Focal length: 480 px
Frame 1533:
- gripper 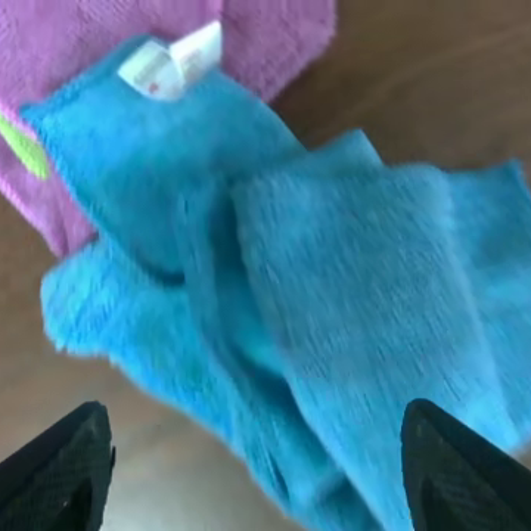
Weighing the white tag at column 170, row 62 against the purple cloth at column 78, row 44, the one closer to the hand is the white tag.
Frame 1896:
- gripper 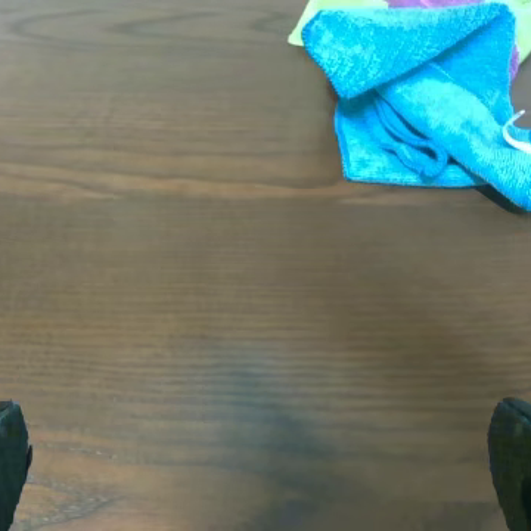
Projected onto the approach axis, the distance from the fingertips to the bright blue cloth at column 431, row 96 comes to 27.2 cm.
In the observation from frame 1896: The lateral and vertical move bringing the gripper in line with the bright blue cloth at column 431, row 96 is 12.1 cm right and 4.0 cm up.
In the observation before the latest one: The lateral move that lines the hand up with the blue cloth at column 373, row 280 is 4.0 cm right.
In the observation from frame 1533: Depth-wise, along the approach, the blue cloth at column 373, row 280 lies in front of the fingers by 7.0 cm.
